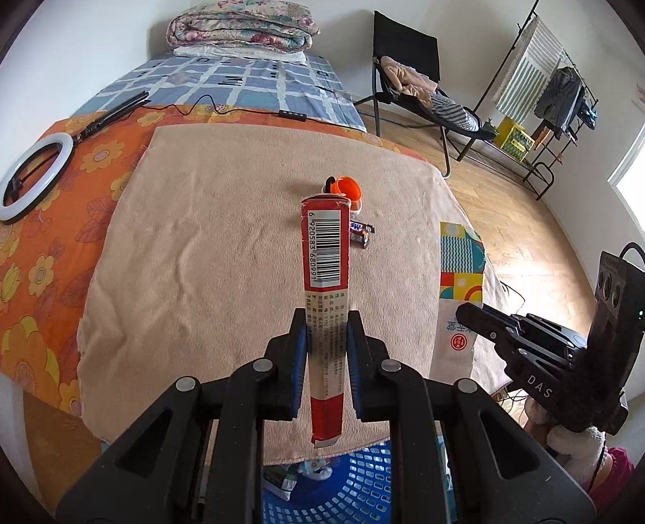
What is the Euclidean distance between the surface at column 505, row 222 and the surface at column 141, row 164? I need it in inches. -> About 70.7 inches
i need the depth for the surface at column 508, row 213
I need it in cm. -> About 142.0 centimetres
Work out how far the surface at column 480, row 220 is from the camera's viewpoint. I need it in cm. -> About 118.2 centimetres
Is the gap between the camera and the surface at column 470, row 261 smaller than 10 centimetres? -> No
